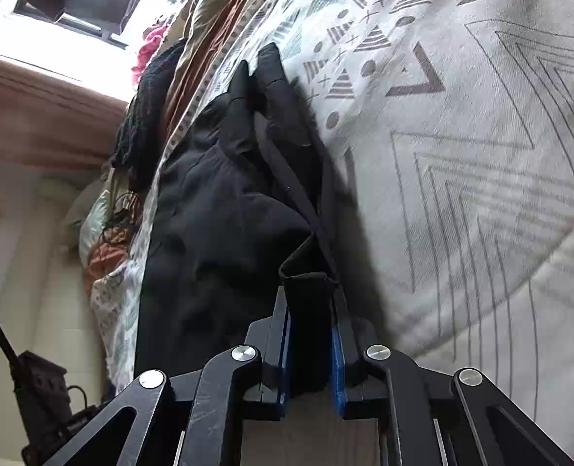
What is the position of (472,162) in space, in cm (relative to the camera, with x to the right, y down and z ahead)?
(8.0, -3.0, 11.0)

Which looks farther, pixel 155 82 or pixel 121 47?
pixel 121 47

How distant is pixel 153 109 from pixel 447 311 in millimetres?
983

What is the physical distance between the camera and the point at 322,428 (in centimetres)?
14.2

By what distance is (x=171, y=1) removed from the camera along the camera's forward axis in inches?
56.62

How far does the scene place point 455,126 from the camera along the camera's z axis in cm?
11.9

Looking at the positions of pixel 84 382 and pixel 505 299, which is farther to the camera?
pixel 84 382

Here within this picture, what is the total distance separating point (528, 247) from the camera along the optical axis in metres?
0.084

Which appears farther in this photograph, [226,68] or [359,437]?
[226,68]

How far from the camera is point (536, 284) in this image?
79 mm

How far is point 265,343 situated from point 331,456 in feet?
0.343

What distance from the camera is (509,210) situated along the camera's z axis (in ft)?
0.305

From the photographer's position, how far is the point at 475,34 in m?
0.110

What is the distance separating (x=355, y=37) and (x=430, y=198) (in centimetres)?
16.5

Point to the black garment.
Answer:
(215,215)

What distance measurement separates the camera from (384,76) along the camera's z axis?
0.549ft

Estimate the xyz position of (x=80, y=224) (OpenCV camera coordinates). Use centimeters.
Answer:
(-108.3, -2.8, 130.3)

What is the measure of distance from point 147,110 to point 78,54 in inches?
68.06
